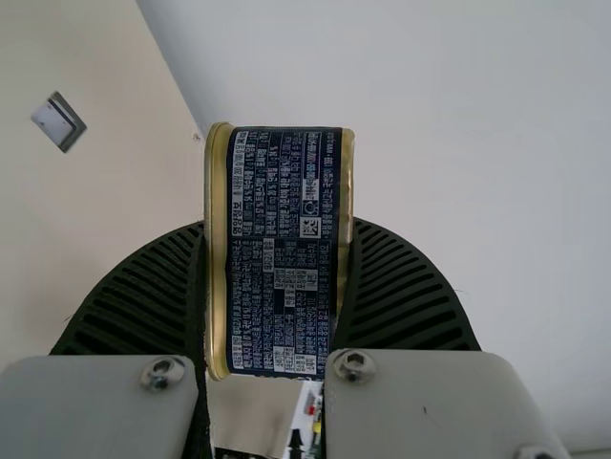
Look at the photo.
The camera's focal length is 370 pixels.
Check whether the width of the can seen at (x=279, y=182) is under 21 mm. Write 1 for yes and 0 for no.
0
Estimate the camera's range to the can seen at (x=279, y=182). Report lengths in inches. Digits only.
4.5
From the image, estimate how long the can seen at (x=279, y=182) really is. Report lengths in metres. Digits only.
0.079
